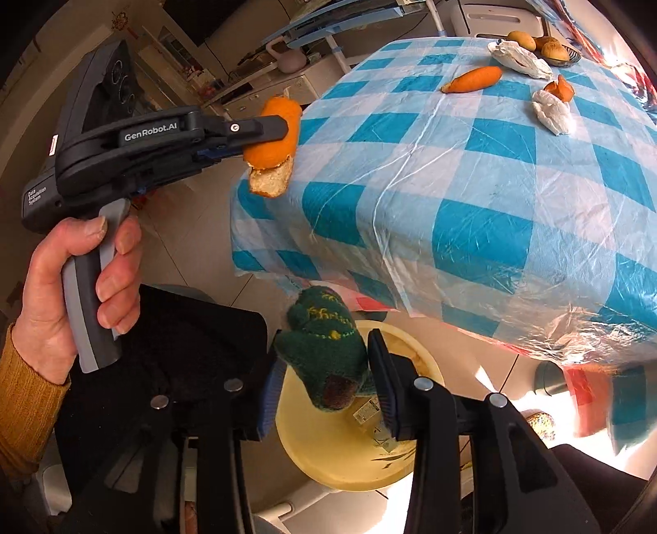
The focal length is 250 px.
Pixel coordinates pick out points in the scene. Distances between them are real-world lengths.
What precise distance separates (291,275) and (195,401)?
304 millimetres

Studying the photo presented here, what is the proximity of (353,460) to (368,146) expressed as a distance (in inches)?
15.73

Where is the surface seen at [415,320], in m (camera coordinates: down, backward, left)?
(0.098, -0.527, -0.190)

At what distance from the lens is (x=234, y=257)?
1.270ft

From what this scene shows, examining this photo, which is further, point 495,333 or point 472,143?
point 495,333

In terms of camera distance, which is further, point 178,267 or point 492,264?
point 178,267

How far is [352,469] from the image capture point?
0.268 m

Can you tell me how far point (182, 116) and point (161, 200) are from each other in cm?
278.0

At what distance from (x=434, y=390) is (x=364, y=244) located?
0.415ft

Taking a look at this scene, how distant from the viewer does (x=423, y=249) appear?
0.470 ft

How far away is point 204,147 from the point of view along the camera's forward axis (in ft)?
0.373

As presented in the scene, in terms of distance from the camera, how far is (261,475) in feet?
1.570

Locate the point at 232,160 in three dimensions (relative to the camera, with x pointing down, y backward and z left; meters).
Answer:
(-0.797, -1.541, 0.668)

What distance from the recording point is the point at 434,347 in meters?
0.476

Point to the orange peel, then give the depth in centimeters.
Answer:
(271,158), 14.7 centimeters

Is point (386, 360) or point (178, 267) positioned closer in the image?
point (386, 360)

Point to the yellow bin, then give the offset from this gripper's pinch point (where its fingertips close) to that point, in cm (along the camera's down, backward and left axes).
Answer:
(329, 452), offset (22.0, -17.3, 0.1)

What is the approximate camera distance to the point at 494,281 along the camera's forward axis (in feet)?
0.399

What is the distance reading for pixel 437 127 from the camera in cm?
16.8
